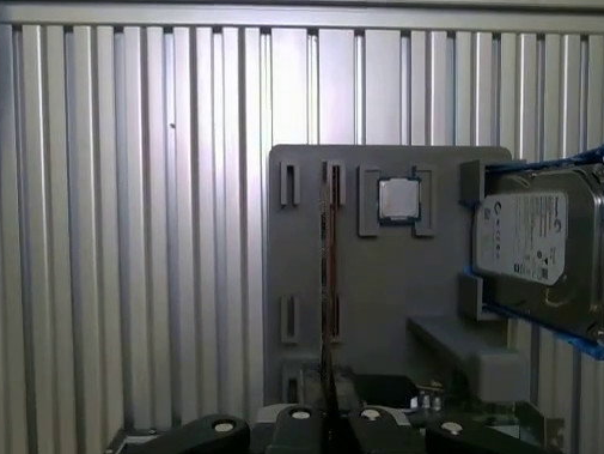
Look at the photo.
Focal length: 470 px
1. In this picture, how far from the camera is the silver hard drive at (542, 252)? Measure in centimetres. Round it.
about 30 centimetres
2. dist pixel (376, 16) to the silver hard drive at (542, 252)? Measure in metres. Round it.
about 0.23 metres
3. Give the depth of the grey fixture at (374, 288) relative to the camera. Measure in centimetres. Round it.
about 39 centimetres
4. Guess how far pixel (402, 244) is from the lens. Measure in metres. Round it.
about 0.39 metres
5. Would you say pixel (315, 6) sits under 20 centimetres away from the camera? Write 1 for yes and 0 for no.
0
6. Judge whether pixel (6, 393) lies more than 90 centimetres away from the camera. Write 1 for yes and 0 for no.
0
